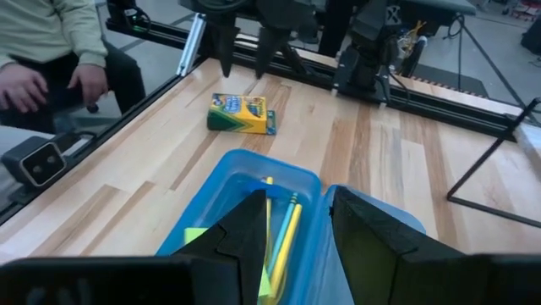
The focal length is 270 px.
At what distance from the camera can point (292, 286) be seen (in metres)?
0.281

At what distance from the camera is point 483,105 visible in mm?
657

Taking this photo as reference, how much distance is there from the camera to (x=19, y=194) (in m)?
0.321

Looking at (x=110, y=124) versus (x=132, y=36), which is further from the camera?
(x=132, y=36)

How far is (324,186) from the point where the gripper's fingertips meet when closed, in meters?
0.302

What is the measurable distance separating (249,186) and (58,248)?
0.722 ft

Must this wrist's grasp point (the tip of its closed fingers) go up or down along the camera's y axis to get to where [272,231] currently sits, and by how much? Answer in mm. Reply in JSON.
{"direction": "down", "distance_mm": 76}

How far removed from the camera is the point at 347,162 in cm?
44.9

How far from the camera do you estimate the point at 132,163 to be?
0.384 metres

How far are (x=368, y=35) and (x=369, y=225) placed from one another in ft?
1.713

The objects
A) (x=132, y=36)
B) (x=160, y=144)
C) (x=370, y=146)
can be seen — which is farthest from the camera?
(x=132, y=36)

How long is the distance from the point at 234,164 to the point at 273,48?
166 mm

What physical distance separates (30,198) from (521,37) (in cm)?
530.2

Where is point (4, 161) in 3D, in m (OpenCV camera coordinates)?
(-0.294, 0.008, 0.299)

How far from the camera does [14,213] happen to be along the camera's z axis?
1.008 ft

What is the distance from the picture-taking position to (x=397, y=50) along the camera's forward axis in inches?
21.23

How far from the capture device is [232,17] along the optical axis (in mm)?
324

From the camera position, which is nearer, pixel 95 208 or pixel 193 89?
pixel 95 208

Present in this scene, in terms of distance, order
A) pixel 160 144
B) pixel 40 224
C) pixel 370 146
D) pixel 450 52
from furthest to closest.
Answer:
pixel 450 52 > pixel 370 146 > pixel 160 144 > pixel 40 224

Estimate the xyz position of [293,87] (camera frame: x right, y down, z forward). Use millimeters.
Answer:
(43, -143, 598)

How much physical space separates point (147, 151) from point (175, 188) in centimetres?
8.5

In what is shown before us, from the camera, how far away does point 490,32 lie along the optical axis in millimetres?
3851

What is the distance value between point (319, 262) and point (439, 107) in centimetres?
48.4

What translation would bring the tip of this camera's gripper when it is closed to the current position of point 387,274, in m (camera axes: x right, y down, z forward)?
(0.016, 0.010, -0.045)

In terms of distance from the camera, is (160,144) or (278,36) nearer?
(278,36)

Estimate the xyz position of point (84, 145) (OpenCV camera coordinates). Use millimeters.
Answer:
(-267, -12, 387)

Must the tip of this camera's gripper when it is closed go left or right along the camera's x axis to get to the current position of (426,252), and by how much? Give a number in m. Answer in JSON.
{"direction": "right", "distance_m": 0.023}
